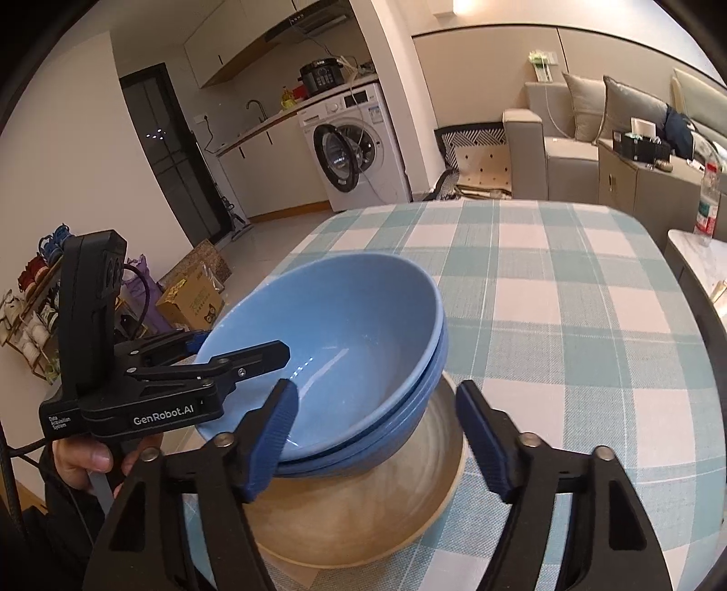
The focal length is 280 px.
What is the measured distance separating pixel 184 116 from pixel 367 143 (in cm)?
191.2

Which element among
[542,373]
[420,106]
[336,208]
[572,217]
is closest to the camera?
[542,373]

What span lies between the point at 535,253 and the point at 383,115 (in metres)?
1.47

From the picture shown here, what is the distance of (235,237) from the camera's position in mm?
2425

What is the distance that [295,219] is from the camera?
221.7 cm

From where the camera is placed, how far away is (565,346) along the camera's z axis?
224mm

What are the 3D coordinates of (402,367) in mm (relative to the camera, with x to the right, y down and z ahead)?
(16, 34, 175)

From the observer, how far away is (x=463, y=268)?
1.168ft

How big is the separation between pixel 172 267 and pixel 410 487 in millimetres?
1924

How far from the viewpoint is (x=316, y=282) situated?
0.730 ft

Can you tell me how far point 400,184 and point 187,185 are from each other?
1.94 m

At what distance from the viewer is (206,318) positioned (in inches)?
51.22

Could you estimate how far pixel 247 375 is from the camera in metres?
0.15

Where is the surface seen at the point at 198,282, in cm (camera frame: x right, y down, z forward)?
(-95.9, -17.2, 126.9)

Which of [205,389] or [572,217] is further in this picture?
[572,217]

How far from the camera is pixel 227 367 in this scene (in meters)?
0.14

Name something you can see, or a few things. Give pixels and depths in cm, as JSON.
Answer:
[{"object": "beige bowl", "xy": [372, 513], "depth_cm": 15.6}]

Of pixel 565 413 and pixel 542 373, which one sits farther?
pixel 542 373
